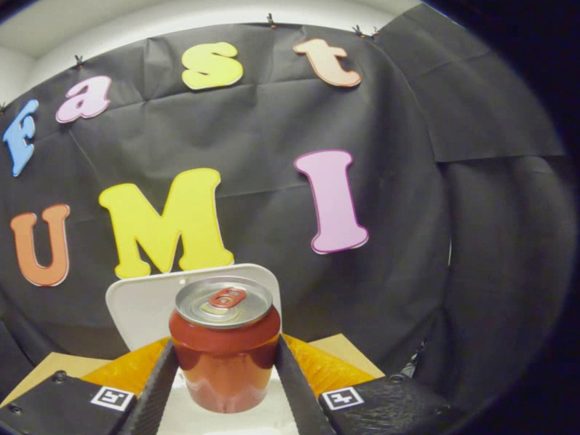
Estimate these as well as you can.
Q: Which is more close to camera, the red pop can located at (225, 353) or the surface at (328, 300)?
A: red pop can located at (225, 353)
Q: Which is more close to camera, the surface at (314, 331) or the surface at (174, 356)?
A: surface at (174, 356)
Q: Which is more close to camera, the surface at (257, 79) or the surface at (78, 206)?
A: surface at (78, 206)
